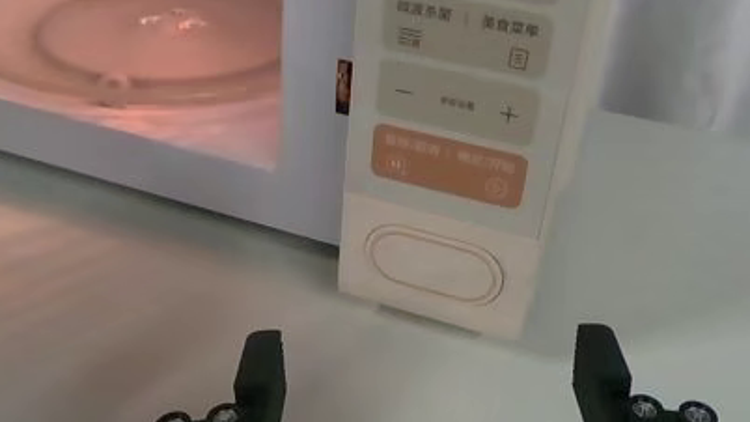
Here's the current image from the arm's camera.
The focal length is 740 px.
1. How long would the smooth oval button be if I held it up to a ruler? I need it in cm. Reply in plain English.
I'd put the smooth oval button at 5.6 cm.
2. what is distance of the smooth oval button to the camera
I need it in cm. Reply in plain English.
About 29.4 cm from the camera.
